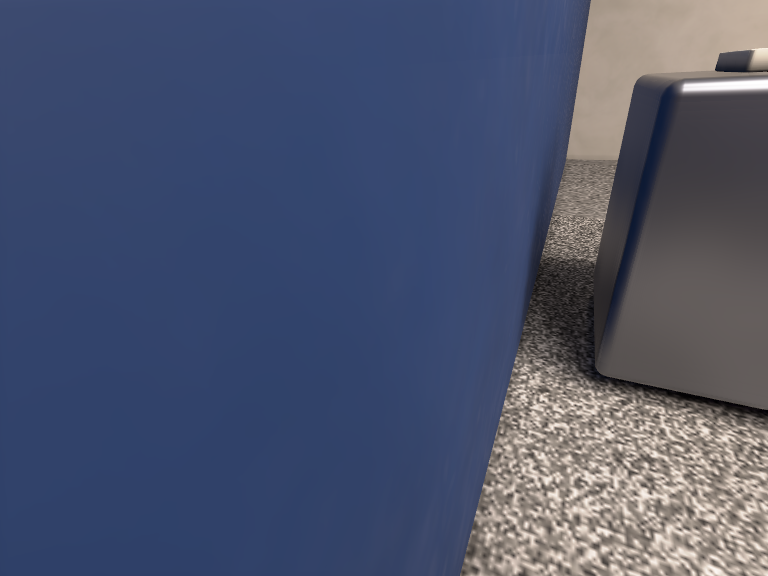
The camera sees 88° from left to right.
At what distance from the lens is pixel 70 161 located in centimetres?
6.1

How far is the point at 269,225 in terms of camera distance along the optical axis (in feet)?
0.340

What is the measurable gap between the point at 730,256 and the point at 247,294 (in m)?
0.973

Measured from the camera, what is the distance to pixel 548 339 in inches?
48.83

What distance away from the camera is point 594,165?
3393mm

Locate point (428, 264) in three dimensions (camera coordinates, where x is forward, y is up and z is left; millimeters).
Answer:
(237, 14, -27)

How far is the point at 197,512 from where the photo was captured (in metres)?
0.096

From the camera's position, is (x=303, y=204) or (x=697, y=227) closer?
(x=303, y=204)

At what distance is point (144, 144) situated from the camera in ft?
0.231

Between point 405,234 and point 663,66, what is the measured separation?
403.8 centimetres

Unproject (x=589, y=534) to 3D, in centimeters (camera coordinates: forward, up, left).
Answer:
(71.7, -44.5, -37.1)

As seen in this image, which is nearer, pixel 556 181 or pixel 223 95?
pixel 223 95

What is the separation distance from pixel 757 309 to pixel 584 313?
577mm

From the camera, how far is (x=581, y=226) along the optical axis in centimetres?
210.7

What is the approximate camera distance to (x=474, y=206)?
13.01 inches

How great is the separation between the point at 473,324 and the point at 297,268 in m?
0.322

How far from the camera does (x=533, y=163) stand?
2.475 feet

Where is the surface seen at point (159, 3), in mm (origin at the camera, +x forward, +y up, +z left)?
(69, 50, 39)

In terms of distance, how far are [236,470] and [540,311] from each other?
1.408m

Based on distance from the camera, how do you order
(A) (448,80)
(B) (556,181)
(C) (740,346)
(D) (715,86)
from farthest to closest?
(B) (556,181) > (C) (740,346) > (D) (715,86) > (A) (448,80)

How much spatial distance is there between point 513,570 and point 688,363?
598 mm

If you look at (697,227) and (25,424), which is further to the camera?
(697,227)

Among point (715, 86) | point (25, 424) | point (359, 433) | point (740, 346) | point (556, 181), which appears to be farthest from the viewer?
point (556, 181)
